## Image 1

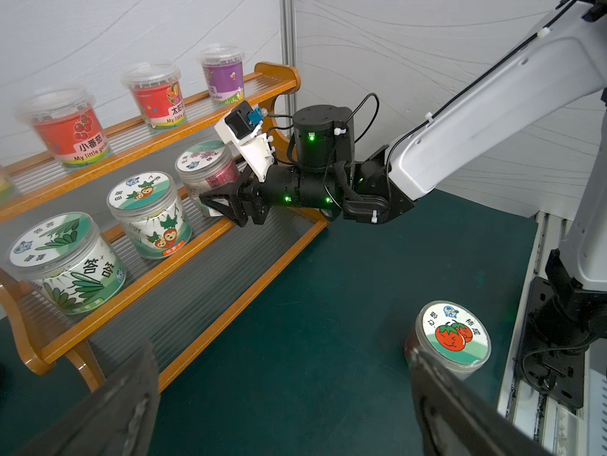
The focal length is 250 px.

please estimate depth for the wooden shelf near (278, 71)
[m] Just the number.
0.443

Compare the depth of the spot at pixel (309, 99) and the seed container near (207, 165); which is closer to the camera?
seed container near (207, 165)

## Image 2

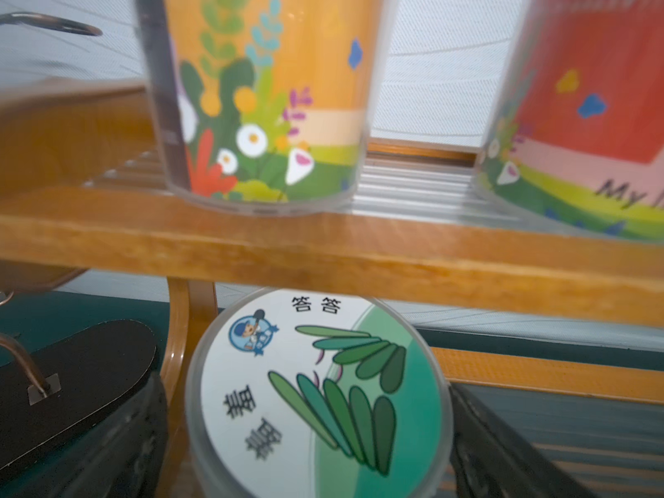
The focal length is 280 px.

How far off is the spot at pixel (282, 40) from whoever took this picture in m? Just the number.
0.045

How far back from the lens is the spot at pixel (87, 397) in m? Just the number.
0.273

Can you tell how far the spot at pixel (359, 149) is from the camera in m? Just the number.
0.065

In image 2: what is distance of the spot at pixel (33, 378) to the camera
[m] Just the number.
0.257

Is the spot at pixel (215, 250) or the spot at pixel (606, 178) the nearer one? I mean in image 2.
spot at pixel (215, 250)

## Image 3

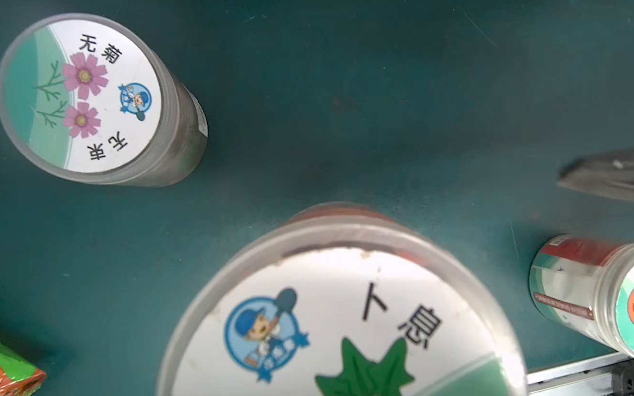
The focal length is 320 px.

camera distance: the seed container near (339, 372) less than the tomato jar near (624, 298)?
Yes

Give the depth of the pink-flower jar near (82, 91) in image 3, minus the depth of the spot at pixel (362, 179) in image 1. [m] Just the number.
-0.120

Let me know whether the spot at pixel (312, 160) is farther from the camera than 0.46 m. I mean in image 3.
No

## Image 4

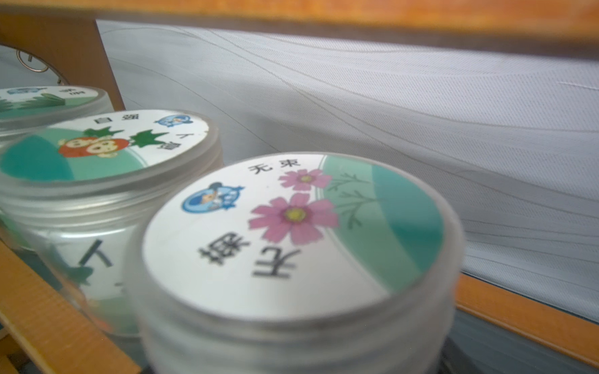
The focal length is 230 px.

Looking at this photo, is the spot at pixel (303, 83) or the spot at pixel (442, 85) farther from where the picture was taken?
spot at pixel (303, 83)

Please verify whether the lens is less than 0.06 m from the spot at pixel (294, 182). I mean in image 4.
No

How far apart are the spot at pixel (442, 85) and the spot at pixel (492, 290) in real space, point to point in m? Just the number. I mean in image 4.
0.239

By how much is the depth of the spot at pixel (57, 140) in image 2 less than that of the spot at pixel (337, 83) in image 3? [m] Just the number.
0.225

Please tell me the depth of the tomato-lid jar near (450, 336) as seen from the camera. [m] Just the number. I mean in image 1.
0.348

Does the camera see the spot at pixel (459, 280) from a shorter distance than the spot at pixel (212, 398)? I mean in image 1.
No

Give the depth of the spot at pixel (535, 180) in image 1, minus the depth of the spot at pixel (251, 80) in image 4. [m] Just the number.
0.156

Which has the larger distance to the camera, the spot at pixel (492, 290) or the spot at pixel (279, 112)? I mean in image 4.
spot at pixel (279, 112)

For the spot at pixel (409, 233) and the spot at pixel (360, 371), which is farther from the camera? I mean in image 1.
spot at pixel (409, 233)

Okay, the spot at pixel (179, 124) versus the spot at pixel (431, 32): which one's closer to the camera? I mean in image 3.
spot at pixel (179, 124)

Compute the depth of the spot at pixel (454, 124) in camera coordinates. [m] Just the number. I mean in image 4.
0.298

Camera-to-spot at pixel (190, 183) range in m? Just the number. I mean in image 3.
0.275

